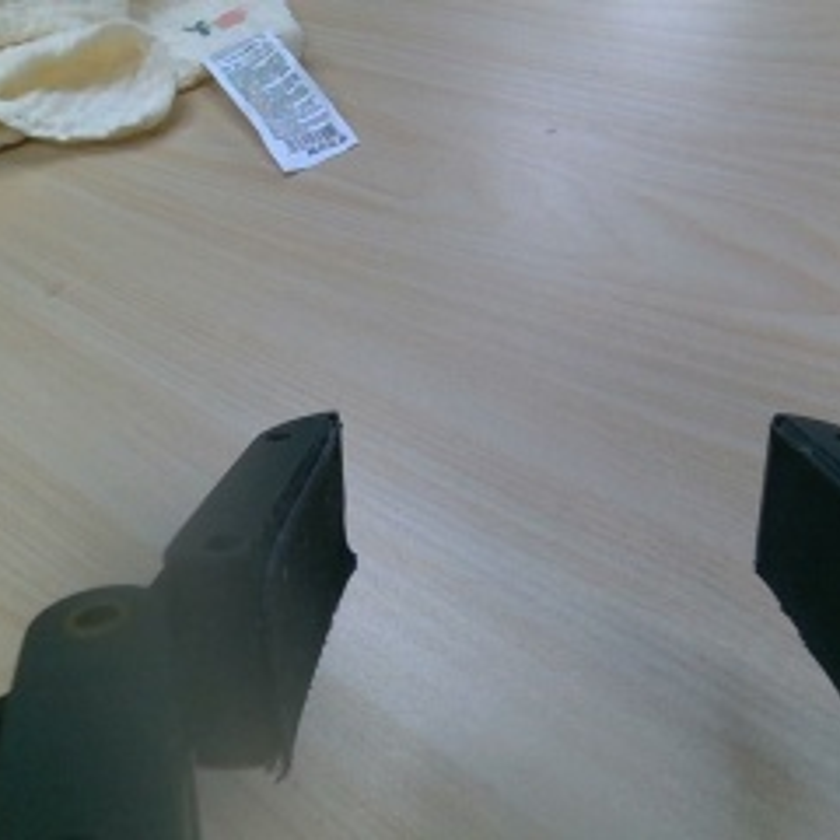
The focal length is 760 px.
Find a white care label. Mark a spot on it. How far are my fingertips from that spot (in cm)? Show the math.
Where the fingertips would meet: at (544, 478), depth ≈ 11.2 cm
White care label: at (292, 113), depth ≈ 26.7 cm
Forward = object depth - fingertip depth = 26.7 - 11.2 = 15.5 cm
Right of the fingertips ≈ -7.7 cm
Down from the fingertips ≈ -11.7 cm
Total distance = √(forward² + right² + down²) = √(15.5² + (-7.7)² + (-11.7)²) = 20.9 cm
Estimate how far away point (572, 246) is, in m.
0.205
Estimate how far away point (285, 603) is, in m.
0.073
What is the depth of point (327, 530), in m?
0.091
